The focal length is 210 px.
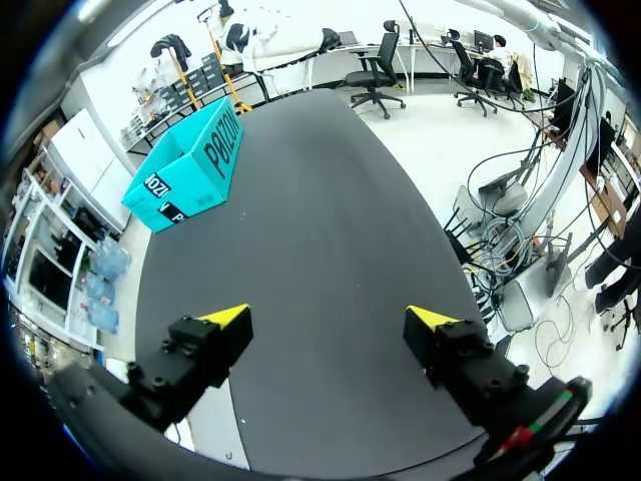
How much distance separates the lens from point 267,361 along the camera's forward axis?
26.1cm

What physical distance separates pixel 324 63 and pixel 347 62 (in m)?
0.359

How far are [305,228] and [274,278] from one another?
0.103 m

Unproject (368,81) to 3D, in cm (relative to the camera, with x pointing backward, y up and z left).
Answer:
(-170.8, 157.7, -44.1)

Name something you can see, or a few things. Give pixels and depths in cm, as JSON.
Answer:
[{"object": "teal shoebox", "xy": [190, 170], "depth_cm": 36.4}]

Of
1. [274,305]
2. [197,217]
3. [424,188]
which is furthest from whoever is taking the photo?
[424,188]

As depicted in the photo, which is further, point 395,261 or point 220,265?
point 220,265

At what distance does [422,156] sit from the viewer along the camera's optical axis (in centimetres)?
152.0

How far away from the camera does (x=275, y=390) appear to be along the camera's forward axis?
0.770 ft

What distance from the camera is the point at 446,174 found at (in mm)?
1371

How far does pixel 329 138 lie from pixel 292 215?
0.878 feet

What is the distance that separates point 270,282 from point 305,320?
8.8 cm

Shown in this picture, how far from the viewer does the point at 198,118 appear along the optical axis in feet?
1.937

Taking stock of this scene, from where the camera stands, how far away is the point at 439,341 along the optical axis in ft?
0.216

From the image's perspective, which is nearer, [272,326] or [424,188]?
[272,326]

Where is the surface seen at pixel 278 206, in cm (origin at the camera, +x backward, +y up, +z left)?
(-41.8, 5.9, 9.3)

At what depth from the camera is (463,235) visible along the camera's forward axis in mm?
964

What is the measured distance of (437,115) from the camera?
73.20 inches
